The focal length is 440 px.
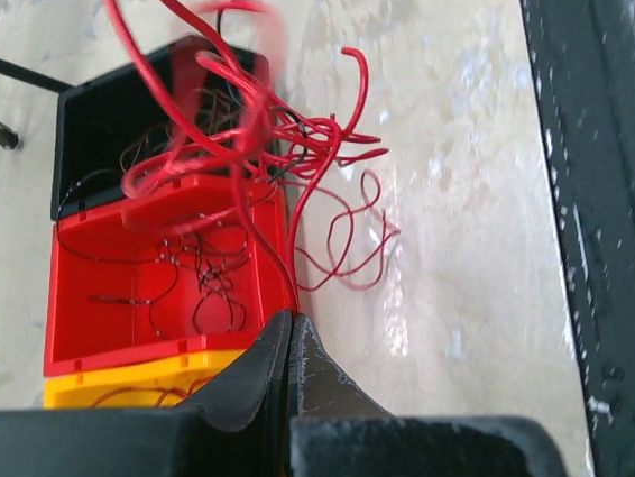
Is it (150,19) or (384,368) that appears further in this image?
(150,19)

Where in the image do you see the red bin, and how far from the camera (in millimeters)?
(143,351), 279 millimeters

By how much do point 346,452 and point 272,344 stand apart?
8.5cm

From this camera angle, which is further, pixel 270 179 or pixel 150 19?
pixel 150 19

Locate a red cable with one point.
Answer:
(293, 245)

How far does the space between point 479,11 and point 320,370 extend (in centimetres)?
34.3

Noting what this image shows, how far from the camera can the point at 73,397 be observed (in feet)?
1.00

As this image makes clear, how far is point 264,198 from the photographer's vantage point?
12.62 inches

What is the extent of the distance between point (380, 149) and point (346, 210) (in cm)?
5.4

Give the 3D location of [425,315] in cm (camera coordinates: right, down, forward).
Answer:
(7.4, 5.3, 29.7)

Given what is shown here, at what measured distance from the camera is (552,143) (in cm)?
29.4

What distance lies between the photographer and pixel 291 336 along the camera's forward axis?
121 millimetres

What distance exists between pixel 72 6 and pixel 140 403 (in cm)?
49.5

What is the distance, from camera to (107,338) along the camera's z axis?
351 mm

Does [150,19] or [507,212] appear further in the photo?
[150,19]

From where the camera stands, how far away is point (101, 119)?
402 millimetres

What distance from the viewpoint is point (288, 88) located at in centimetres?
39.0

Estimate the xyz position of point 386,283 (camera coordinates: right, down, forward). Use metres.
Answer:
(0.049, 0.032, 0.313)

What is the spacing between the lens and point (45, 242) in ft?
1.50
